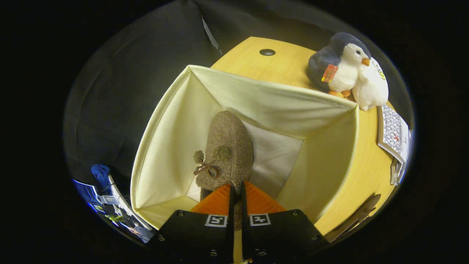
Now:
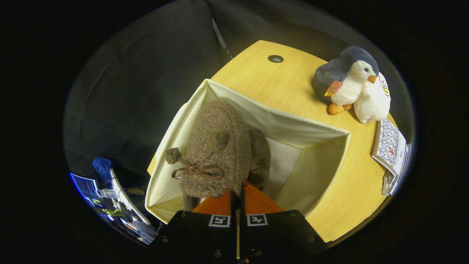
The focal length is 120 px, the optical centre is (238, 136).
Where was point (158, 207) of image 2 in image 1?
[147, 209]
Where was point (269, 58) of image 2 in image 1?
[261, 52]
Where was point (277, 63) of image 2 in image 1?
[269, 56]
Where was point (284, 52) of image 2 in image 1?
[275, 46]
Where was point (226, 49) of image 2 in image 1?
[218, 50]
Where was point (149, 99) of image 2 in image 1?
[143, 102]
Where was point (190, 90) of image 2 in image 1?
hidden
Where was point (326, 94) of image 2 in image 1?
[323, 80]
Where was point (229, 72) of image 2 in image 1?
[221, 68]
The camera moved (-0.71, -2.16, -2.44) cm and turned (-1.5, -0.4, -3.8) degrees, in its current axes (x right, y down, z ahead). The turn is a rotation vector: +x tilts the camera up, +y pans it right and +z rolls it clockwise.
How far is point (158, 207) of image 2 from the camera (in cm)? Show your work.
Match in image 1: (147, 209)
Lens distortion: too large to triangulate
Depth by eye ~ 14.6 cm
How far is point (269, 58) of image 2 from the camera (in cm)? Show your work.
Match in image 1: (261, 52)
Lens distortion: too large to triangulate
Depth by eye ~ 34.0 cm
